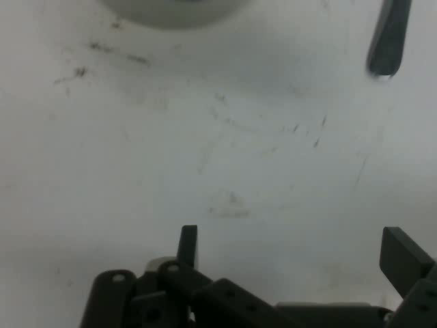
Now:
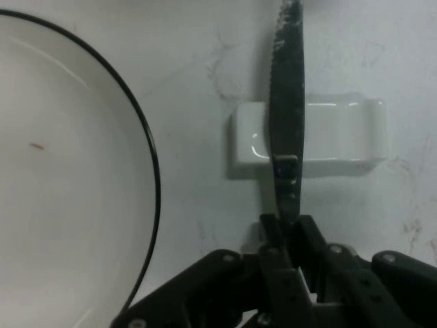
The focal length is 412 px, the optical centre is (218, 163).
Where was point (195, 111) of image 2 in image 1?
out of view
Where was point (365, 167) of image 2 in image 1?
out of view
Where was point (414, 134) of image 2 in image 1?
out of view
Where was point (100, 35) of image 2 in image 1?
out of view
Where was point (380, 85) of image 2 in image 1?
out of view
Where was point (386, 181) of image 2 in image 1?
out of view
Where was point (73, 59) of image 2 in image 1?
out of view
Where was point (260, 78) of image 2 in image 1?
out of view
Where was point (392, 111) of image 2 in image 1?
out of view
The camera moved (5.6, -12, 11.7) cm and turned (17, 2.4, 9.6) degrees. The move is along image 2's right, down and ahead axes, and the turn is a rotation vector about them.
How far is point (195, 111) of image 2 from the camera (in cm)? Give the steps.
Same point in image 1: out of view, so can't triangulate
Depth by eye ≈ 21.3 cm
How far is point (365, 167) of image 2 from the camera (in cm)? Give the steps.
Same point in image 1: out of view, so can't triangulate
Depth by eye ≈ 20.8 cm
